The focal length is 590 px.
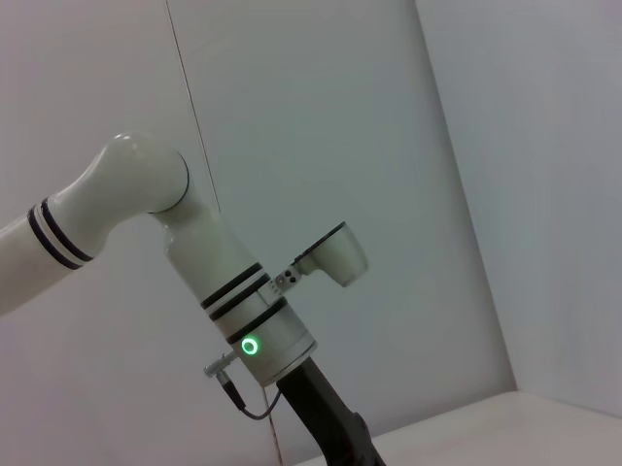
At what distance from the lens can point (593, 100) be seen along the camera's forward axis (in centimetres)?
65.7

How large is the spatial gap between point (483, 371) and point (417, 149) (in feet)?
1.22

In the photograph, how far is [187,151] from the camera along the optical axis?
2.874ft

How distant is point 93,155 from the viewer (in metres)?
0.85

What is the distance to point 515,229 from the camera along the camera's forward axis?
0.84 m

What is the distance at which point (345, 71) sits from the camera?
928 mm

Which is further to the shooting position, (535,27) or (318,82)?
(318,82)

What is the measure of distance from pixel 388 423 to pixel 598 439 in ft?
1.02

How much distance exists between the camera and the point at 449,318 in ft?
3.10

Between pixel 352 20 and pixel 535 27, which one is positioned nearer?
pixel 535 27

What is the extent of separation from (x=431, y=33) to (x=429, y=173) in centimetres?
21.7

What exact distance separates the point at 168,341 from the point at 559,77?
0.62 meters

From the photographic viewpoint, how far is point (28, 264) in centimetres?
44.6

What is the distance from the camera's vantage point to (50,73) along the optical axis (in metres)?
0.84

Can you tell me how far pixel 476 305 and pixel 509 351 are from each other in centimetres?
8.6

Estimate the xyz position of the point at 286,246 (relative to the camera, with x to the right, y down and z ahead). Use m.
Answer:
(-0.048, 0.018, 0.902)

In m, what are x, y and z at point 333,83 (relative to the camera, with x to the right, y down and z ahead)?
(0.025, -0.237, 0.925)

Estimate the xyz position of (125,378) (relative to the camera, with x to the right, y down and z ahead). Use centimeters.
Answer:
(-27.3, 20.4, 84.3)

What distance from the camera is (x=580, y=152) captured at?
69.1cm

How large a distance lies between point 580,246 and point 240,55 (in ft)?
1.80
